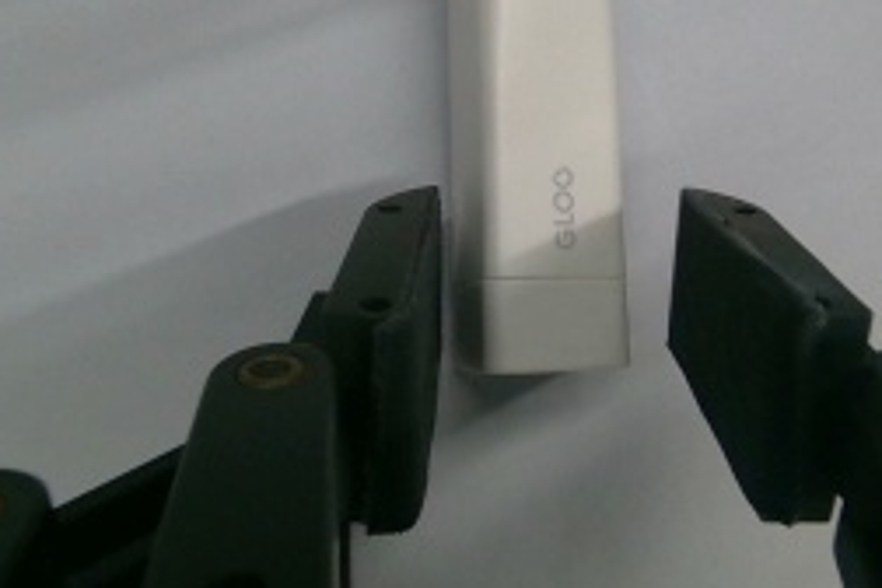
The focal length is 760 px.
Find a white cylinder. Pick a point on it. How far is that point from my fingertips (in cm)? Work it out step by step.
Where the fingertips would meet: pixel (572, 295), depth ≈ 11.4 cm
White cylinder: pixel (537, 138), depth ≈ 9.3 cm
Forward = object depth - fingertip depth = 9.3 - 11.4 = -2.1 cm
Right of the fingertips ≈ -0.6 cm
Down from the fingertips ≈ -2.1 cm
Distance = sqrt(forward^2 + right^2 + down^2) = sqrt((-2.1)^2 + (-0.6)^2 + (-2.1)^2) = 3.0 cm
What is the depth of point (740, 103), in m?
0.13
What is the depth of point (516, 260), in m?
0.09
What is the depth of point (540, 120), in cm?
9.3
